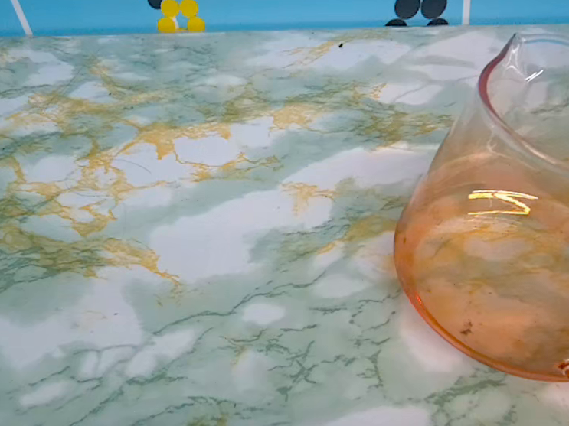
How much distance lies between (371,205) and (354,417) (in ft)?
0.362

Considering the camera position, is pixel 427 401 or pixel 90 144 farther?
pixel 90 144

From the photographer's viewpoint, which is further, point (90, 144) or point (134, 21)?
point (134, 21)

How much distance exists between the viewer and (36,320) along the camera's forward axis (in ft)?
0.702

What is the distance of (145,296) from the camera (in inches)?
8.81

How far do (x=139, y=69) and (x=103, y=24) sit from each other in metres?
0.098

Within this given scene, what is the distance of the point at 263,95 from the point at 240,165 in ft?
0.221

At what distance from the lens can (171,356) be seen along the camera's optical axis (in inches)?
8.00

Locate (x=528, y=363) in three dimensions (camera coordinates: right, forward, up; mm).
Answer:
(91, 194, -54)

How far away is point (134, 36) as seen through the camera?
0.386 m

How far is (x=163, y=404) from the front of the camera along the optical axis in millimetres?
189

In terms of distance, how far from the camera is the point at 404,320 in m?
0.218

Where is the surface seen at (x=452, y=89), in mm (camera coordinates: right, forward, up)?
(107, 341, 72)

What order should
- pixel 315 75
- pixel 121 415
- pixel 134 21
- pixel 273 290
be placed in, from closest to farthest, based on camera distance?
pixel 121 415 < pixel 273 290 < pixel 315 75 < pixel 134 21

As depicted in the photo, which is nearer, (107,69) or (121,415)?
(121,415)

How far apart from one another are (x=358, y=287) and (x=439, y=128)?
0.419 ft

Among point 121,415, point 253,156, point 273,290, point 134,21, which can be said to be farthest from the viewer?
point 134,21

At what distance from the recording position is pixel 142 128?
0.310 meters

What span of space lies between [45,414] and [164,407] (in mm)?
45

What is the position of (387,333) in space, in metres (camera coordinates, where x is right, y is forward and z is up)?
(0.043, 0.214, -0.047)

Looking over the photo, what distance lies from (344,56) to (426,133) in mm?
93

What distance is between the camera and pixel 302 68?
35.9cm

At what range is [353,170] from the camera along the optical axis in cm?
28.6
